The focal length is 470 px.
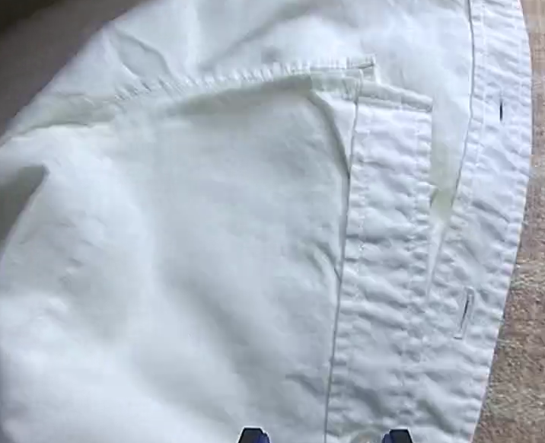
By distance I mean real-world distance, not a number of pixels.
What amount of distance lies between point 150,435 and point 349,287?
0.070 meters

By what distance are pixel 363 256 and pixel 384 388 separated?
0.115ft

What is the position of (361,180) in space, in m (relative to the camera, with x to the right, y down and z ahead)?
(0.025, -0.012, 0.131)

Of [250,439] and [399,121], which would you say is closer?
[250,439]

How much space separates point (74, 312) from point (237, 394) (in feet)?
0.200

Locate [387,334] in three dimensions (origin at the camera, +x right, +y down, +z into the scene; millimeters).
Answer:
(29, 28, 114)

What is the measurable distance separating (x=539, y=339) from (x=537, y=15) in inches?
5.51

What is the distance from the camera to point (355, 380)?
0.366 ft

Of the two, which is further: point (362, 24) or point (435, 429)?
point (362, 24)

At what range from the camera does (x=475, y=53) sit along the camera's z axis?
0.481ft

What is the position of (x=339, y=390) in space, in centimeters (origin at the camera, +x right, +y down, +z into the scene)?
(1.7, 4.2, 11.2)

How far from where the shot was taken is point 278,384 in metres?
0.118

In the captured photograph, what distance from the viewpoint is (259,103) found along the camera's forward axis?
0.155 m

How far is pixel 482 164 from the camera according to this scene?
5.12 inches

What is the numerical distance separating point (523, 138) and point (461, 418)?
0.090m

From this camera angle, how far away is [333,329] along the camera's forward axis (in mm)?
117

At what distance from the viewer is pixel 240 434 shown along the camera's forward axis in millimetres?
117

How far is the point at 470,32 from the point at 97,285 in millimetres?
155

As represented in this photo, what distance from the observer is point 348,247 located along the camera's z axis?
0.408 feet

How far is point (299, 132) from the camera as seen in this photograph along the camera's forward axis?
0.473 feet

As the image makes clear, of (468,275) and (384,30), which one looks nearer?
(468,275)
